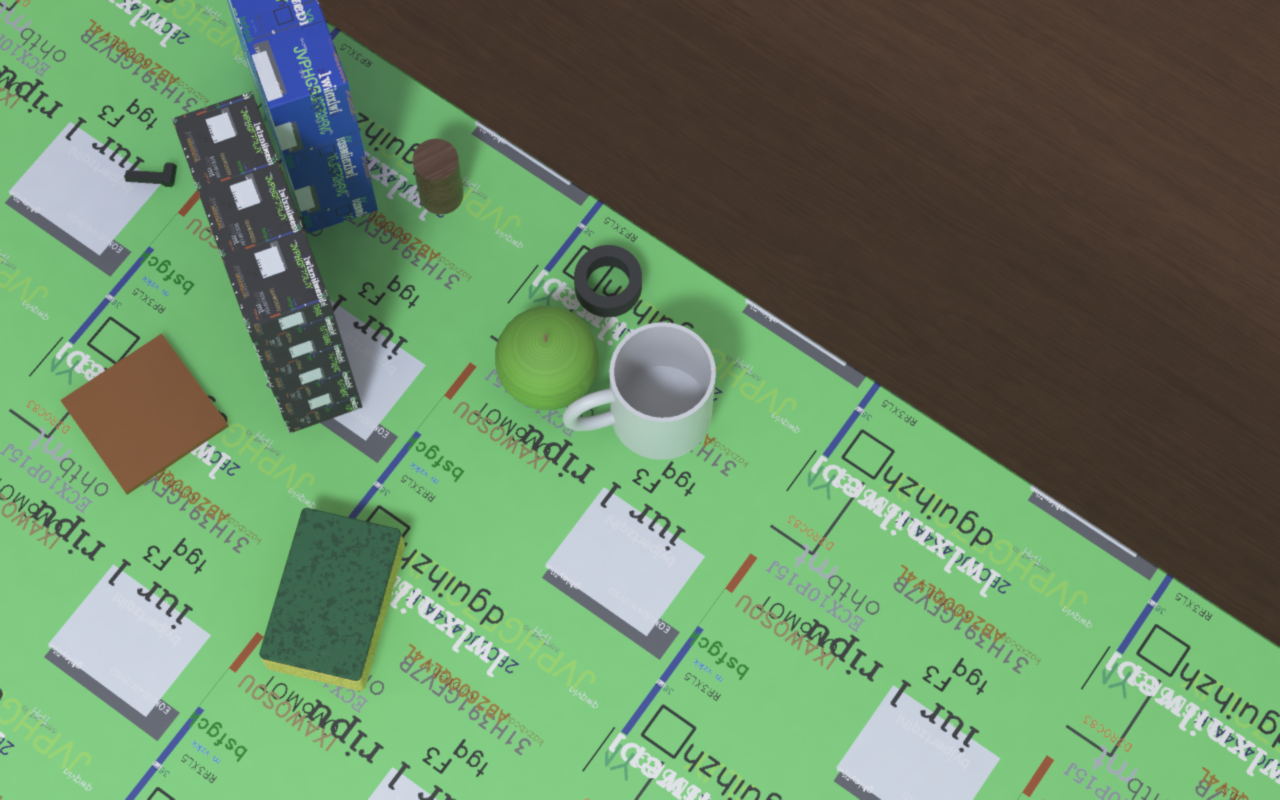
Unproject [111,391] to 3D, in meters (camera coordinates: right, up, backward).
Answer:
(-0.383, 0.006, -1.775)

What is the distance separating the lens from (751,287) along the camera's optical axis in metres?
2.726

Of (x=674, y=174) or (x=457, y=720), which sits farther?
(x=674, y=174)

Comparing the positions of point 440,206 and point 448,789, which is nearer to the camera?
point 448,789

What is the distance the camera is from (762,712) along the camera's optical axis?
5.589 ft

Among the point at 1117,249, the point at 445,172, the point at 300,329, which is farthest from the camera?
the point at 1117,249

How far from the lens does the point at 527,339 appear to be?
1.725 meters

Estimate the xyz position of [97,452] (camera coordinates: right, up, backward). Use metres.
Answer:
(-0.390, -0.038, -1.759)

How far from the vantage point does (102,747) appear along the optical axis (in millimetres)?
1693

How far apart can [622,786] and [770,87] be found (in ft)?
4.253

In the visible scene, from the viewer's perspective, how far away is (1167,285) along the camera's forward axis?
2.729 m

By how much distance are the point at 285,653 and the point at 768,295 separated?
1.150 meters

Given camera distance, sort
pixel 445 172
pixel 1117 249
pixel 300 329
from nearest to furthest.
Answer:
pixel 300 329 < pixel 445 172 < pixel 1117 249

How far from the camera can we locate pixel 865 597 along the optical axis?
173.2cm

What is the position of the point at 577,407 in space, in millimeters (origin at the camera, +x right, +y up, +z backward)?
(-44, -5, -1707)

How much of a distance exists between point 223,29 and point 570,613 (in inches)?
21.12

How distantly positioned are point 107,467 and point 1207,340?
1.390m

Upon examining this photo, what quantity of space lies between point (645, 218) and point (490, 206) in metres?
0.930

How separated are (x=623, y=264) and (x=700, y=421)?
0.150 metres

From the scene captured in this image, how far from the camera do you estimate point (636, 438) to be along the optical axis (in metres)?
1.736

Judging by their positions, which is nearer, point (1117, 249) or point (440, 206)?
point (440, 206)

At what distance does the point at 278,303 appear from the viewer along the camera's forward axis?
1.580 m

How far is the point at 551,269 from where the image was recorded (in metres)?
1.816
